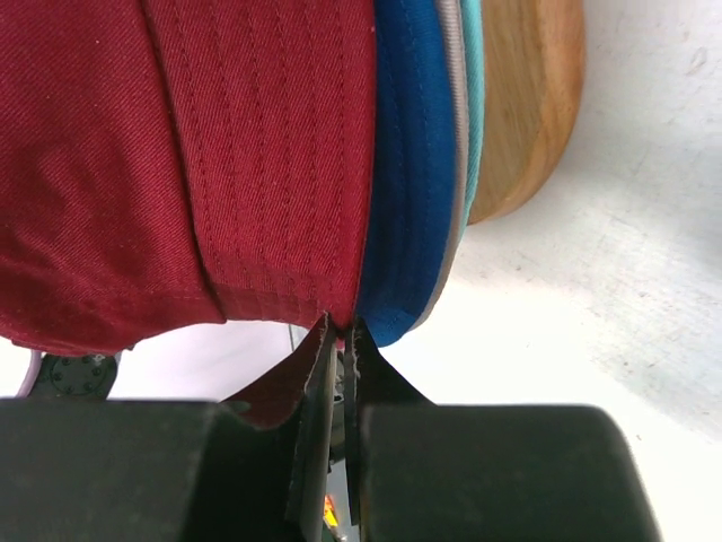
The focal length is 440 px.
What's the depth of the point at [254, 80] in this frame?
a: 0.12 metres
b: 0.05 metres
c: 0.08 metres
a
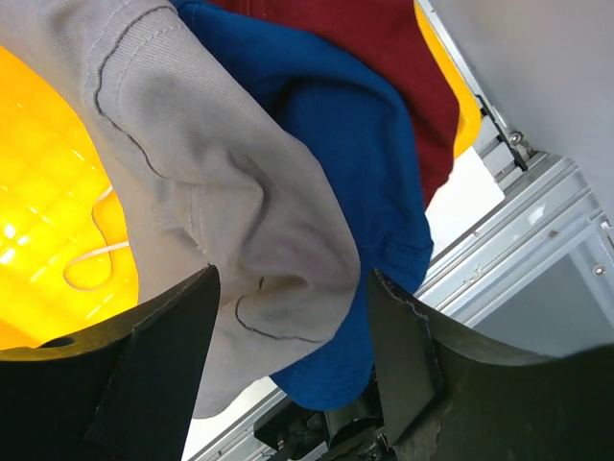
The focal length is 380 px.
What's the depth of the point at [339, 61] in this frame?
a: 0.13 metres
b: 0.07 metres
a
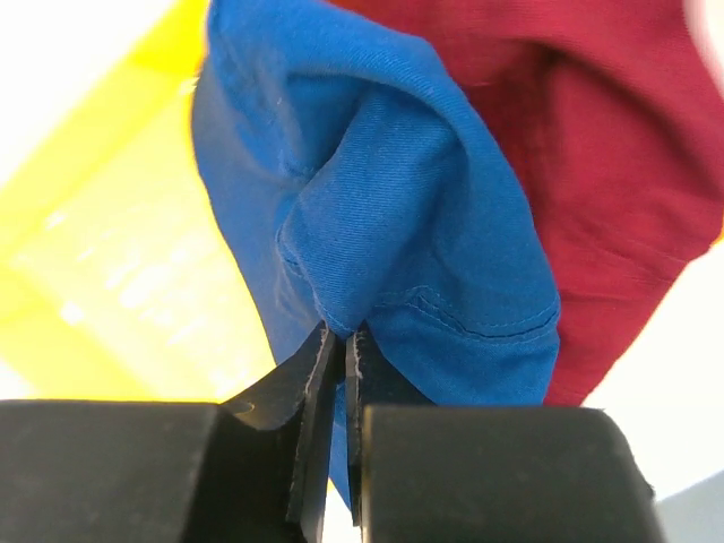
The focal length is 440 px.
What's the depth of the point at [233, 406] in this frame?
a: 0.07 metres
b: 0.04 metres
a
